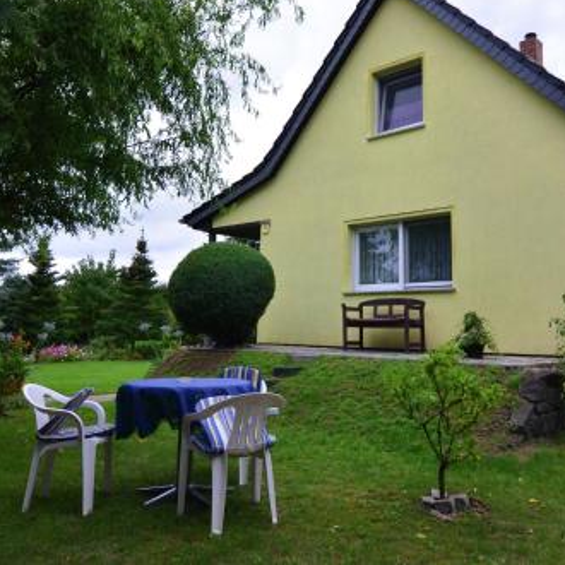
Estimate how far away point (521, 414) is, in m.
6.46
